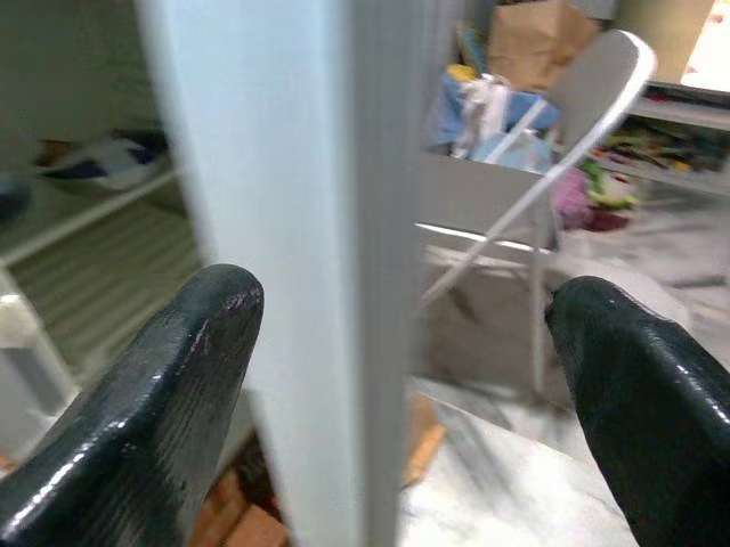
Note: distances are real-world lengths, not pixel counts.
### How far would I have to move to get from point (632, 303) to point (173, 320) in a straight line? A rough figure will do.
0.08 m

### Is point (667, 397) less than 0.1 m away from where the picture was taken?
Yes

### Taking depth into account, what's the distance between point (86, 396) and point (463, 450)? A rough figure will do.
0.97 m

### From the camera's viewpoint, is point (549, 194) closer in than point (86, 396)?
No

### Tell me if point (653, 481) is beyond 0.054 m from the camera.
Yes

